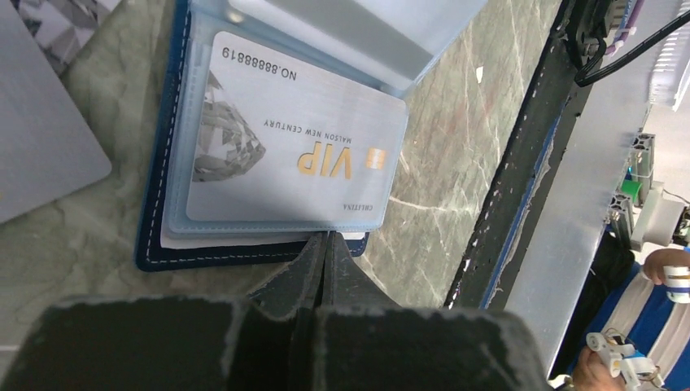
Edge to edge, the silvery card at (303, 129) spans 5.8 centimetres.
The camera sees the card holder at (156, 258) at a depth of 10.6 centimetres.
